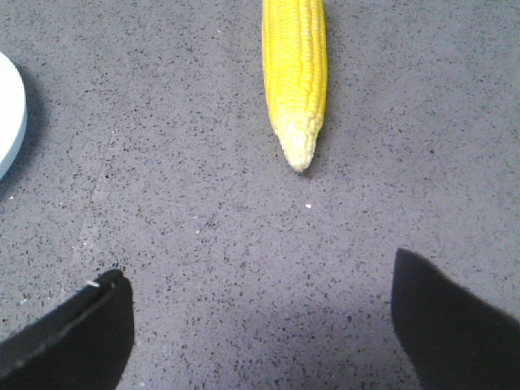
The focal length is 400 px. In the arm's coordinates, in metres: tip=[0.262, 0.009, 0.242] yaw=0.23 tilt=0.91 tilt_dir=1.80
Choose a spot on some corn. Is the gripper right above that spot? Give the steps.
Corn: at (293, 23)
Spot straight below the gripper: (271, 362)
Error right in the image ≈ 0.024 m
Error up in the image ≈ 0.220 m
Image right, in the arm's axes = (cos(yaw), sin(yaw)) = (cos(0.23), sin(0.23)) = (0.974, 0.228)
Image up, in the arm's axes = (-sin(yaw), cos(yaw)) = (-0.228, 0.974)
Move = error right × image right + error up × image up = 0.024 × (0.974, 0.228) + 0.220 × (-0.228, 0.974) = (-0.027, 0.220) m
Goal = tip + move = (0.262, 0.009) + (-0.027, 0.220) = (0.235, 0.229) m
Length of the move = √((-0.027)² + 0.220²) = 0.222 m
Lined up (within 0.02 m)? 0.222 ≥ 0.02, so no
